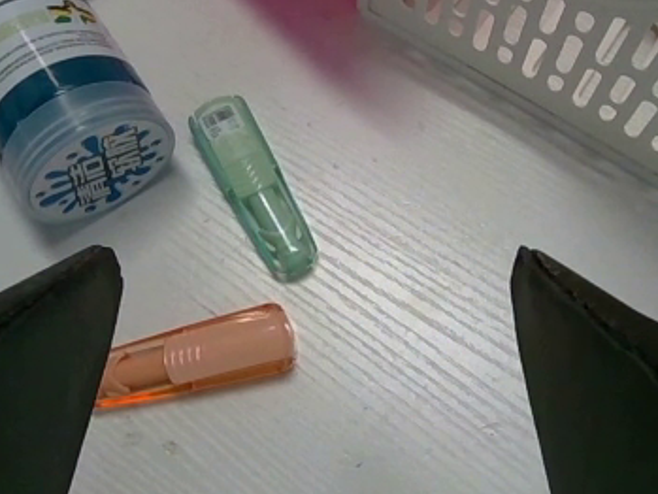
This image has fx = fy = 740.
What's the straight distance from the spot at column 353, row 93 over to the orange capsule at column 198, row 355, in centimeters? Format: JSON
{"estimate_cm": 13.4}
From this vantage point, how far off is the orange capsule at column 198, row 355, in centimeters? Format: JSON
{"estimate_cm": 28.7}
Let me know the depth of the spot at column 406, row 366. Answer in centimeters. Format: JSON
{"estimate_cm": 29.5}
I need the actual distance from the spot at column 406, row 366 to the spot at column 213, row 104, not the on-screen one. Answer in centimeters. Format: JSON
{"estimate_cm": 13.7}
what's the real distance the spot at column 242, row 98 to the spot at column 279, row 206
Answer in centimeters. Format: JSON
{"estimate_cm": 5.4}
Where along the depth axis is the spot at column 213, row 104, counting from the camera, in centimeters? Format: JSON
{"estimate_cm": 31.9}
